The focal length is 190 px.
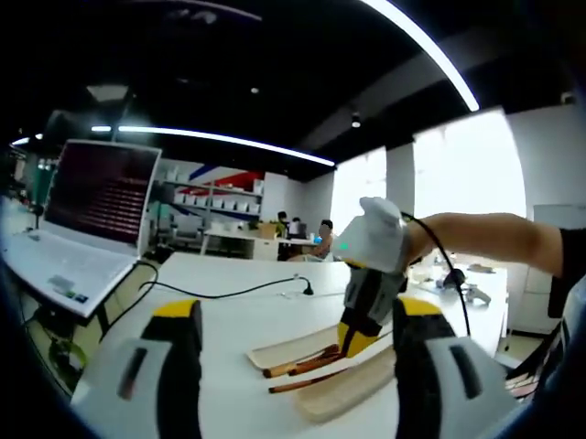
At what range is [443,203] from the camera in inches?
82.49

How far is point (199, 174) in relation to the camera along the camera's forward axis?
468.8cm

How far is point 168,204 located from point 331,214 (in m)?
3.592

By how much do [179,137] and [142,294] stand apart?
4768 millimetres

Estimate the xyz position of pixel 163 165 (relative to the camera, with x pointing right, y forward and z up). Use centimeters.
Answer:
(-367.6, 411.5, 142.0)

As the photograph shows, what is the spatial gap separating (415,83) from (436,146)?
106.9 cm

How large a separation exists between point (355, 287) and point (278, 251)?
3.277m

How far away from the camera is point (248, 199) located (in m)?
5.120

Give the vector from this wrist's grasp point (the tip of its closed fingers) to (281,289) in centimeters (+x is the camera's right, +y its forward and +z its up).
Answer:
(-5.9, 53.1, -21.0)

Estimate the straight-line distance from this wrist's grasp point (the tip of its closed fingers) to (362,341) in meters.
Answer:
0.150

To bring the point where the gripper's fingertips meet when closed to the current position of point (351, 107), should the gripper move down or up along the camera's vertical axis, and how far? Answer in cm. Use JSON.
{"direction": "up", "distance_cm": 167.5}

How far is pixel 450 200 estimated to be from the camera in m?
1.991

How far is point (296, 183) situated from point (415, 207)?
3.854 metres

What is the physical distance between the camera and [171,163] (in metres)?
4.235

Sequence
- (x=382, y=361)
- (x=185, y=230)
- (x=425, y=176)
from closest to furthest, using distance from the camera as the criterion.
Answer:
1. (x=382, y=361)
2. (x=425, y=176)
3. (x=185, y=230)

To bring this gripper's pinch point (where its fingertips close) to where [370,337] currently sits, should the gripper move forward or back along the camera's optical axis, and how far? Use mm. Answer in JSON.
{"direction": "forward", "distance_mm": 63}

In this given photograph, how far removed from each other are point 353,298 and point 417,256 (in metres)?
0.099

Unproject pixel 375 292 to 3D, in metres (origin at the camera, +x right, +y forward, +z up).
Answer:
(0.099, 0.218, -0.096)

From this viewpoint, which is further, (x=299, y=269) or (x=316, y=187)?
(x=316, y=187)

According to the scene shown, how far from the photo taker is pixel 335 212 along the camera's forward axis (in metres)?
4.363

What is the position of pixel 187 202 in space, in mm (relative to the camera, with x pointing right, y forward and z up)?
(-2902, 4379, 383)

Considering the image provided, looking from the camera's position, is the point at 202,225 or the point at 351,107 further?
the point at 202,225

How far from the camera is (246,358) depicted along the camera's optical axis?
9.52 inches

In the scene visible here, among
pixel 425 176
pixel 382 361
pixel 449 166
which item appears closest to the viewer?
pixel 382 361

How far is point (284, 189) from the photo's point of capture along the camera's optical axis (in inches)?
218.78

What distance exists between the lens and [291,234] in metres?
3.458

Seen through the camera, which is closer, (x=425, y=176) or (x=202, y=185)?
(x=425, y=176)
